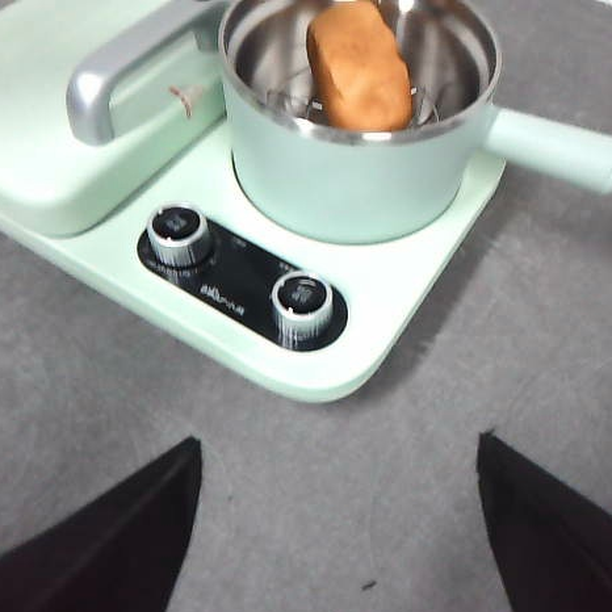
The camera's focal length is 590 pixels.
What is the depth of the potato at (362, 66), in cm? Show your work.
Physical span ≈ 5.3 cm
Edges: (313, 77), (402, 58)
Span in the image = √((402 - 313)² + (77 - 58)²) = 91 px
Depth = focal length · physical span / span in the image = 590 · 5.3 / 91 = 34.4 cm
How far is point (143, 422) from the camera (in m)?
0.350
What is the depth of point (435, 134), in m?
0.299
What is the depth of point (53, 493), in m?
0.325
